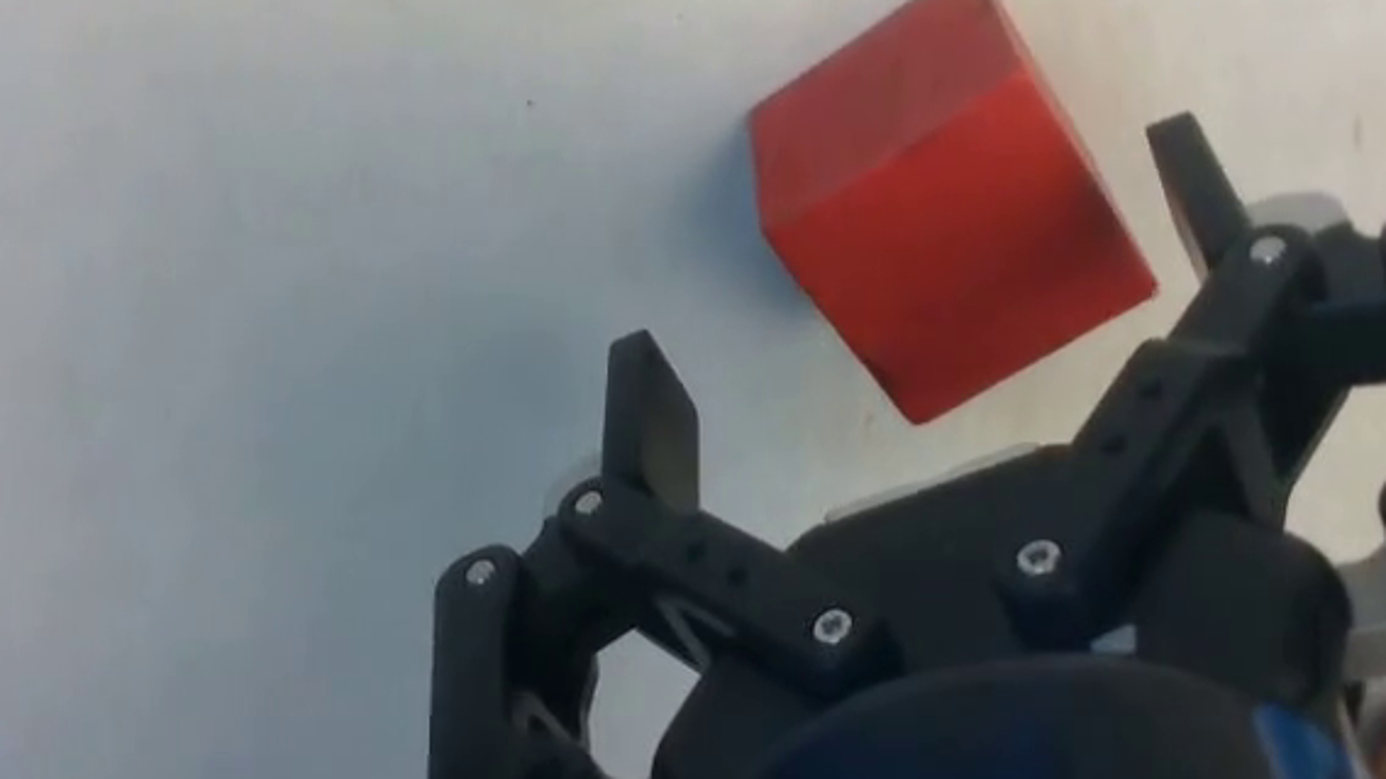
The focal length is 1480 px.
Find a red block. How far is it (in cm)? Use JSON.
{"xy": [935, 208], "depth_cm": 23.4}
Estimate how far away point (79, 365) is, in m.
0.311
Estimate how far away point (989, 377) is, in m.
0.255
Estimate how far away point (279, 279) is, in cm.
30.0
